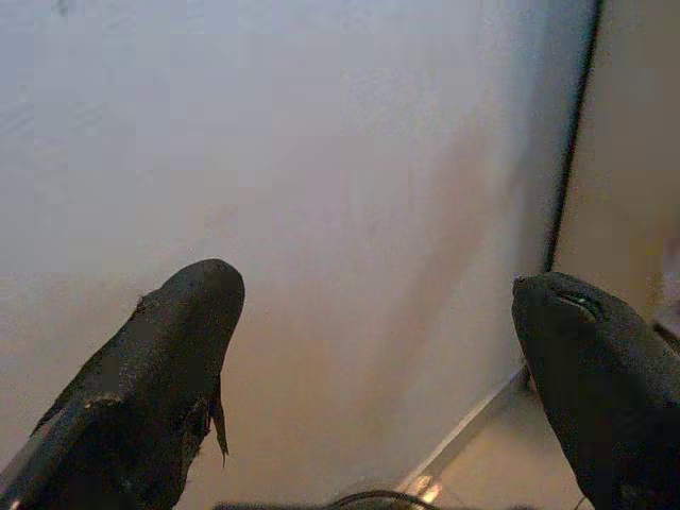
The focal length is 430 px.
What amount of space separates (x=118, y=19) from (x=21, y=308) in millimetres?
127

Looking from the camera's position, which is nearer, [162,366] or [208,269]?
[162,366]

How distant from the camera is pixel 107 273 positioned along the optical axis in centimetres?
20.3

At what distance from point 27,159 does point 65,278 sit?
5.6 cm

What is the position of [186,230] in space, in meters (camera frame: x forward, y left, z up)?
(0.220, 0.080, 0.012)

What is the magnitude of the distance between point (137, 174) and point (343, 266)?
175 millimetres

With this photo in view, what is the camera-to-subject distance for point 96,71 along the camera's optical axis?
0.164 m

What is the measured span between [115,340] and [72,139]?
13.7cm

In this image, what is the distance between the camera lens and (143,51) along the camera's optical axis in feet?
0.561

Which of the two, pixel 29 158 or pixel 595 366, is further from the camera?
pixel 29 158

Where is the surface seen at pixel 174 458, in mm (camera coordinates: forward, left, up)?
(68, 27, -33)

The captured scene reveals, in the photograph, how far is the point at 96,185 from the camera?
18.2cm

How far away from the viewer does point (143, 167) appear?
19.2 centimetres

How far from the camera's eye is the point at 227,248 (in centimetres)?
24.4

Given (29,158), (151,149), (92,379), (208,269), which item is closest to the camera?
(92,379)

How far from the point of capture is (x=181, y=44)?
17.9 centimetres

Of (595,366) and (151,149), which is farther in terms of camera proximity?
(151,149)

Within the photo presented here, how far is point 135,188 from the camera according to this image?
194 mm

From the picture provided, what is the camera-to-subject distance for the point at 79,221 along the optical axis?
0.185 metres

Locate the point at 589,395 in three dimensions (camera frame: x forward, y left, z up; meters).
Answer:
(0.071, -0.041, -0.023)

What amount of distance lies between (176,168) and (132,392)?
0.162 meters

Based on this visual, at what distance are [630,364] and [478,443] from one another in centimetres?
81.6

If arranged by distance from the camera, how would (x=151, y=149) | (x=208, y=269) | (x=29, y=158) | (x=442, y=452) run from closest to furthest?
(x=208, y=269) < (x=29, y=158) < (x=151, y=149) < (x=442, y=452)
